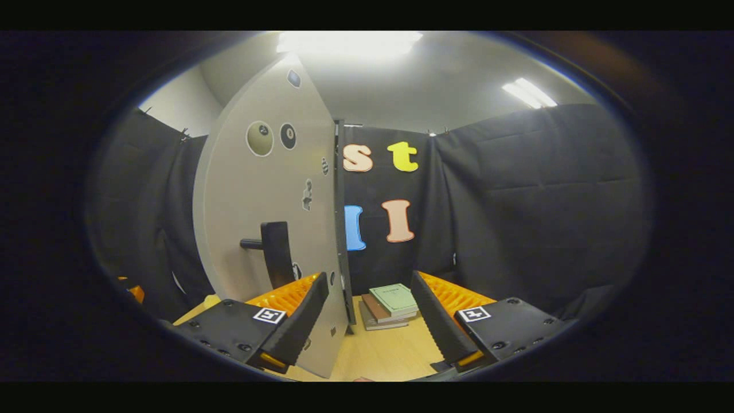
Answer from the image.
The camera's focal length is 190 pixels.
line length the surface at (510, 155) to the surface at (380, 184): 76cm
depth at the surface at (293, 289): 12cm
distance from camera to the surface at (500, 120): 67cm
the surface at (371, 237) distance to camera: 103cm
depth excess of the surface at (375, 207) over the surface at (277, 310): 95cm
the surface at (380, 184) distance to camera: 106cm
